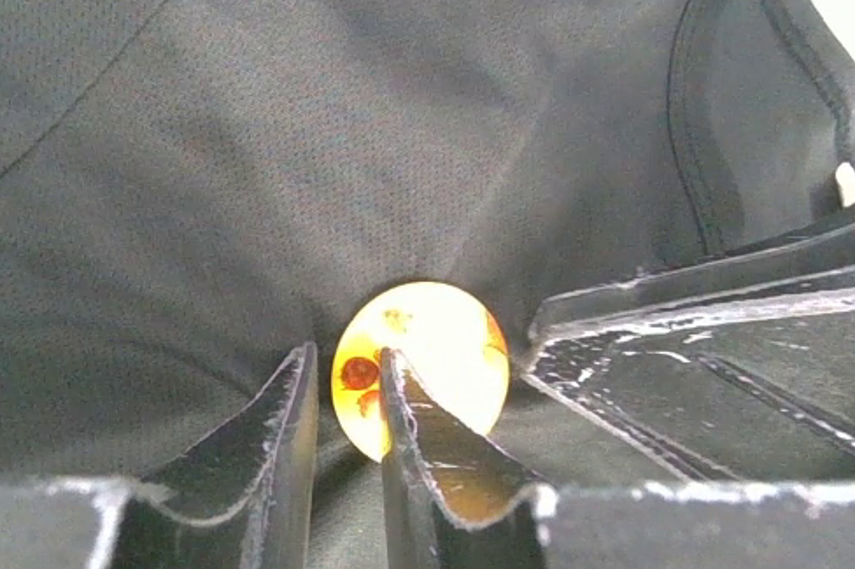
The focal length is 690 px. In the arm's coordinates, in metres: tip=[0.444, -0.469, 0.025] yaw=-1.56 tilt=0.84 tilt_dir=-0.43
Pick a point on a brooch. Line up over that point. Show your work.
Brooch: at (451, 347)
Going straight down, the gripper lands at: (336, 354)
Gap right in the picture ≈ 0.028 m
Gap up in the picture ≈ -0.001 m
Picture right, in the arm's axes = (cos(yaw), sin(yaw)) = (cos(-1.56), sin(-1.56)) = (0.011, -1.000)
Picture up, in the arm's axes = (-sin(yaw), cos(yaw)) = (1.000, 0.011)
Move = gap right · picture right + gap up · picture up = 0.028 · (0.011, -1.000) + (-0.001) · (1.000, 0.011) = (-0.001, -0.028) m
New position = tip + move = (0.444, -0.469) + (-0.001, -0.028) = (0.443, -0.497) m
Distance to move = √((-0.001)² + (-0.028)²) = 0.028 m
Already lined up (within 0.02 m)? 0.028 ≥ 0.02, so no
